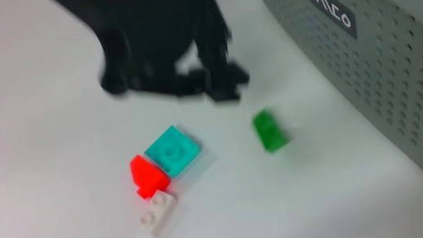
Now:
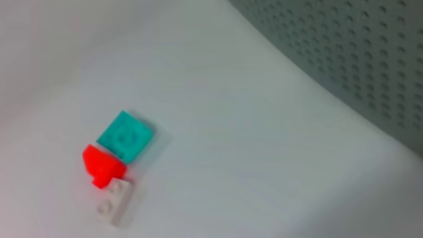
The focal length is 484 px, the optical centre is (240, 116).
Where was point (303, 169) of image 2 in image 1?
[347, 206]
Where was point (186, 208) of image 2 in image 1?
[227, 229]
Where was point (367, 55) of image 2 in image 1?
out of view
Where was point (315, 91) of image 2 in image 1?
[365, 129]
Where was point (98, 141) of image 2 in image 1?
[146, 152]
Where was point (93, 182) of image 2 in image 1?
[138, 192]
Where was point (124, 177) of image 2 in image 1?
[168, 190]
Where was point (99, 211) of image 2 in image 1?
[142, 221]
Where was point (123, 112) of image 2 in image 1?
[172, 127]
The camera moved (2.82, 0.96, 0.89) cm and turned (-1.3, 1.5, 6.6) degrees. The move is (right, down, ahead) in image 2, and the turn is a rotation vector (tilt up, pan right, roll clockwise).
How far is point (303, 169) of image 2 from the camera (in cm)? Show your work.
Same point in image 1: (347, 206)
Lens distortion: small
Without the rotation = (347, 206) rotated by (1.3, -1.5, -6.6) degrees = (342, 182)
Disparity in x = 342 - 303 = 39 px
Pixels from centre = 342 - 240 = 102 px
Depth = (focal length * move right - pixels from centre * move ahead) / disparity = (484 * 2.82 - 102 * 0.89) / 39 = (1364.88 - 90.78) / 39 = 1274.1 / 39 = 32.7 cm
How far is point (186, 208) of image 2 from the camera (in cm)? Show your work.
Same point in image 1: (227, 229)
Lens distortion: small
Without the rotation = (227, 229) rotated by (1.3, -1.5, -6.6) degrees = (227, 219)
Disparity in x = 227 - 186 = 41 px
Pixels from centre = 227 - 240 = -13 px
Depth = (focal length * move right - pixels from centre * move ahead) / disparity = (484 * 2.82 - (-13) * 0.89) / 41 = (1364.88 - (-11.57)) / 41 = 1376.45 / 41 = 33.6 cm
